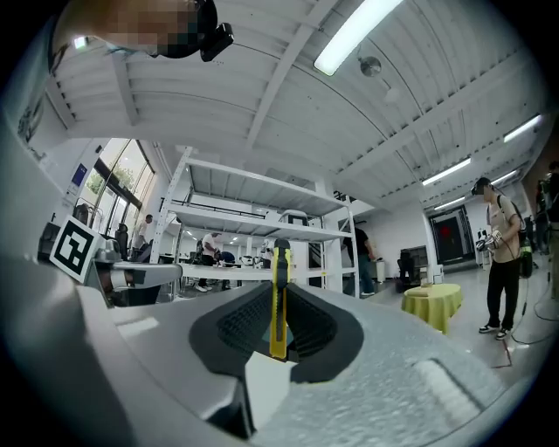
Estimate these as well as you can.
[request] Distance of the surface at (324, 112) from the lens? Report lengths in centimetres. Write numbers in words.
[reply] one hundred thirty-seven centimetres
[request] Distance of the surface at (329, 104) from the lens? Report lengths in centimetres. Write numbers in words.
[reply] one hundred twenty-six centimetres
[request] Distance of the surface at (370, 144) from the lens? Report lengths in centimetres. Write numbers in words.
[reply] one hundred seventy-four centimetres
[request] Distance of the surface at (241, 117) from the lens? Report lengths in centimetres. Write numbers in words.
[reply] one hundred forty-six centimetres
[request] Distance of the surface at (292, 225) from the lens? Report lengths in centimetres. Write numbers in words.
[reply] one hundred fifteen centimetres
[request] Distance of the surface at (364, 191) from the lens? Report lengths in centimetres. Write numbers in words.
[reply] two hundred ninety-eight centimetres
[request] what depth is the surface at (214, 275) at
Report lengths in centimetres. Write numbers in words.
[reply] seventy-eight centimetres
